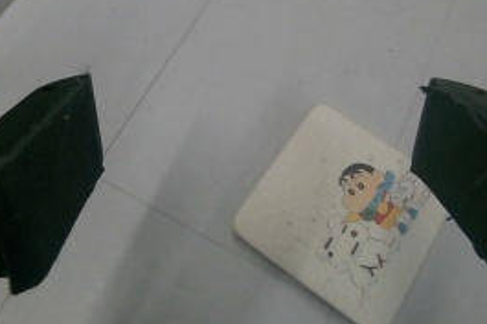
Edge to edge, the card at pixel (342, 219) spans 6 cm.
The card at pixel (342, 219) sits 14 cm from the camera.
